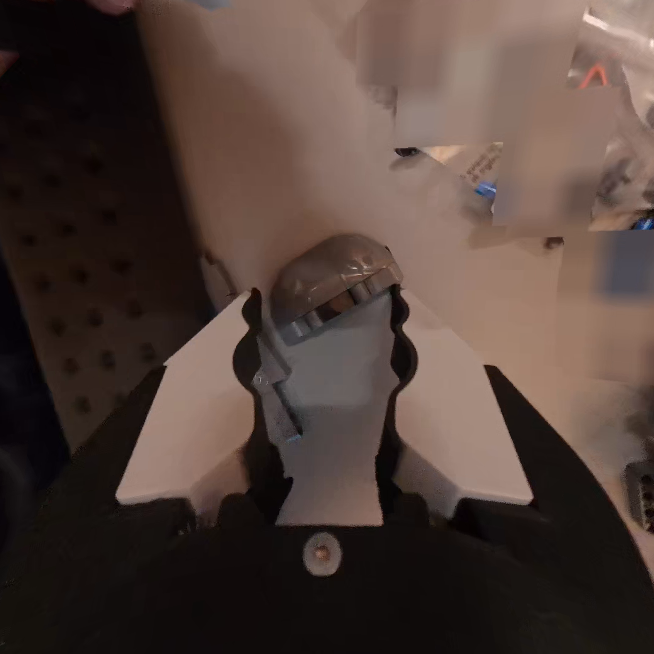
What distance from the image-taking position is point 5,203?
15.6 cm

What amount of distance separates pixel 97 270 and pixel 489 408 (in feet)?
0.553

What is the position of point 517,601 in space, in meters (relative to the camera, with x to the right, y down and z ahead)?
(0.026, 0.037, 0.045)

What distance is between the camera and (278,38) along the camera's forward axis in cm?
14.3

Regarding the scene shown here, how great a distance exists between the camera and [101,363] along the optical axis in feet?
0.533

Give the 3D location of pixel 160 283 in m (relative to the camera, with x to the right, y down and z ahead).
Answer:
(-0.075, -0.020, 0.152)

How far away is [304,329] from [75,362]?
0.120 metres

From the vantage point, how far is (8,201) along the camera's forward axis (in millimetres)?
156

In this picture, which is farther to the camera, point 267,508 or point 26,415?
point 26,415

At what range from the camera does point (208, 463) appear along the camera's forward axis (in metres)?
0.066

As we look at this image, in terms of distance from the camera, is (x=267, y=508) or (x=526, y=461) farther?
(x=267, y=508)

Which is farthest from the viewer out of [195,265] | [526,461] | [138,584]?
[195,265]

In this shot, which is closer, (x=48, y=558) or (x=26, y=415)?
(x=48, y=558)

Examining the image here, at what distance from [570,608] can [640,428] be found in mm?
149

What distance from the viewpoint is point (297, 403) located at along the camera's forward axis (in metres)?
0.173

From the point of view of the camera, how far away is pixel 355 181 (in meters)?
0.149

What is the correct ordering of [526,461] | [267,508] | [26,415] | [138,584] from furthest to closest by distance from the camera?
[26,415] > [267,508] > [526,461] > [138,584]

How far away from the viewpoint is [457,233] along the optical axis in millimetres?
147

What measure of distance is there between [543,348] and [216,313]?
154 millimetres

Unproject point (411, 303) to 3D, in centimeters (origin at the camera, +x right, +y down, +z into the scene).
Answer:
(3.0, -0.9, 11.9)

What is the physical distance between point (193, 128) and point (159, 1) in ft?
0.177

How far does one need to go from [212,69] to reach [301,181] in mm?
64

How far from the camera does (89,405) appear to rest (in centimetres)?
16.8
